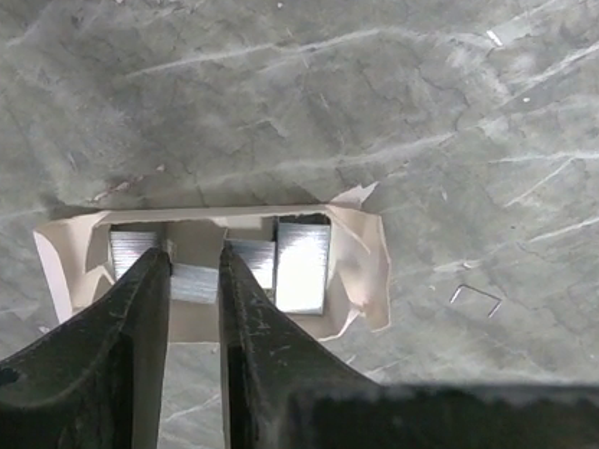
Is the camera more than 6.8 inches away from the spot at pixel column 45, row 97?
1) No
2) Yes
=> 1
Given 10 inches, is the spot at pixel column 510, row 285 nearer the camera than that?
1) Yes
2) No
=> 1
Please tell me the depth of the spot at pixel column 206, row 125 as seen from the camera.
1) 3.5 inches
2) 5.6 inches
=> 2
How far from the spot at pixel column 45, row 97 is the spot at pixel column 475, row 226?
1) 1.2 inches
2) 2.3 inches
3) 4.2 inches
=> 3
what depth is the spot at pixel column 379, row 117 at
1) 10.3 inches
2) 19.0 inches
3) 5.6 inches
4) 3.1 inches
=> 3
